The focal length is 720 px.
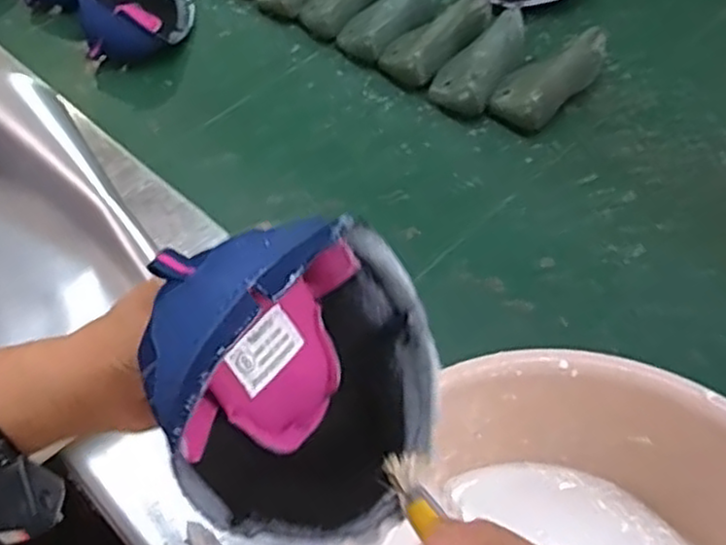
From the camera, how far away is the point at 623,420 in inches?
19.26

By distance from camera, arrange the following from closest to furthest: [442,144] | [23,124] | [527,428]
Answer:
[527,428]
[23,124]
[442,144]

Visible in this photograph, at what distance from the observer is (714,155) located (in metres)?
0.81

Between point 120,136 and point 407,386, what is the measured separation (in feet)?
1.92

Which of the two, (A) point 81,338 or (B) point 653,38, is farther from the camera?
(B) point 653,38

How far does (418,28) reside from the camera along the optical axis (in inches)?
34.75

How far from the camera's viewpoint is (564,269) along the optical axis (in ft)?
2.32

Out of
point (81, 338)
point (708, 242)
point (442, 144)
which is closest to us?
point (81, 338)

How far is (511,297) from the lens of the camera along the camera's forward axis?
26.78 inches

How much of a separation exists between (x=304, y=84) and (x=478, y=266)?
0.32 metres

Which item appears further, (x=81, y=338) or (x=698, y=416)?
(x=698, y=416)

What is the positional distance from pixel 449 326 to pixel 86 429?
0.37 meters

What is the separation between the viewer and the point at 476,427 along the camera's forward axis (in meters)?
0.50

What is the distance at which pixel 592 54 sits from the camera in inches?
32.08

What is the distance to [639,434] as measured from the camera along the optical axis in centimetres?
49.3

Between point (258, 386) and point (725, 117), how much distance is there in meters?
0.73

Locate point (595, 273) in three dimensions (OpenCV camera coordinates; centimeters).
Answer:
(21.4, 0.1, 70.4)

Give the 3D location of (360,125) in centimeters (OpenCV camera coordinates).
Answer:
(-0.5, -16.7, 81.7)

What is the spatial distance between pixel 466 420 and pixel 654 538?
149 millimetres

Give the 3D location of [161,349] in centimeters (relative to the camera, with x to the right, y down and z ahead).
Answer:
(-8.3, 3.2, 28.9)

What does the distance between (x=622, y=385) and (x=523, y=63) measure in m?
0.51

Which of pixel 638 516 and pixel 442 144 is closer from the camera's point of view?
pixel 638 516

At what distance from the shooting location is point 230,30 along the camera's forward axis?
923 millimetres
